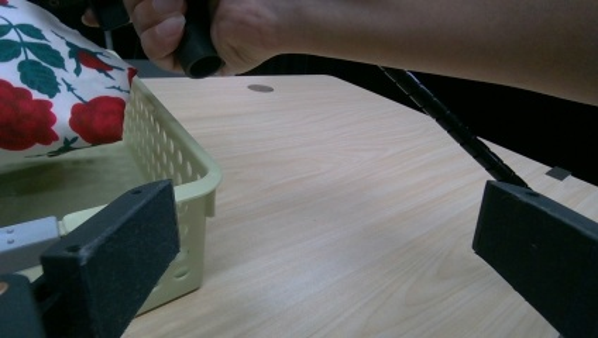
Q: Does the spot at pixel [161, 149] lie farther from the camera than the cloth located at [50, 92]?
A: yes
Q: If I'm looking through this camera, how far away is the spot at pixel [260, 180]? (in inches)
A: 12.0 inches from the camera.
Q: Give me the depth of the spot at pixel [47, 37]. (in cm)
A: That's 15.4 centimeters.
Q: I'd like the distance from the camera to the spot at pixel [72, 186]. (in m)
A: Its depth is about 0.253 meters.
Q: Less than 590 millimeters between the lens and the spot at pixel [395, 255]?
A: yes
